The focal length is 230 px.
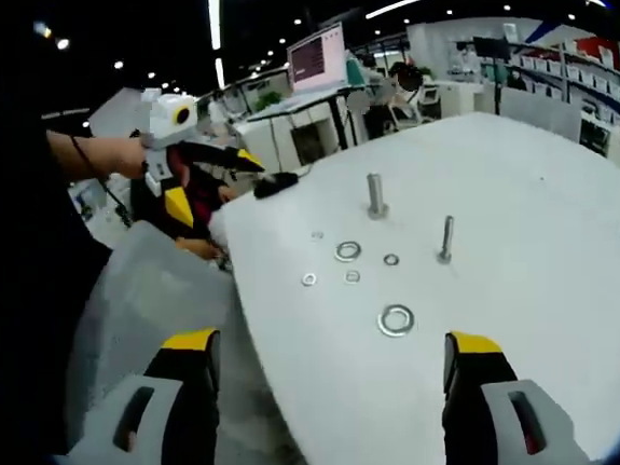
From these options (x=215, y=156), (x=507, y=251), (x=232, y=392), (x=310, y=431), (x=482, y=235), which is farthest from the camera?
(x=215, y=156)

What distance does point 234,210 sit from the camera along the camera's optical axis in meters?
0.512

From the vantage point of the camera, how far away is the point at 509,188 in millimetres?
291

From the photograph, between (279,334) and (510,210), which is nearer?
(279,334)

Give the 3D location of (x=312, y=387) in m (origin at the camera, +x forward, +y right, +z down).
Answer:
(0.174, 0.000, 0.141)

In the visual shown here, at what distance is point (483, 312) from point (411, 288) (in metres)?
0.086

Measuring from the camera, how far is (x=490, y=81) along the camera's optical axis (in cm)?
159.5

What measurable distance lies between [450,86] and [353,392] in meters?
3.030

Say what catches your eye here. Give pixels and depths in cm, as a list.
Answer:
- large bolt (374, 196): 31.7 cm
- large washer (395, 320): 20.3 cm

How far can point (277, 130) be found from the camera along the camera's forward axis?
185.9 cm

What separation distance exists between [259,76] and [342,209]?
3876 mm

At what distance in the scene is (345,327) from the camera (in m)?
0.215

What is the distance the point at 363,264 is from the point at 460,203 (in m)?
0.196

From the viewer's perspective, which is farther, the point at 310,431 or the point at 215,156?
the point at 215,156

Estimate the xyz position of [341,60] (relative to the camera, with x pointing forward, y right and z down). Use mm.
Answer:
(555, 88, -529)

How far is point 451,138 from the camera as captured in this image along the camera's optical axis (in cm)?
51.9

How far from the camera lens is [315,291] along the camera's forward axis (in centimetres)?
26.4

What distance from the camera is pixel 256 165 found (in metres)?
0.356
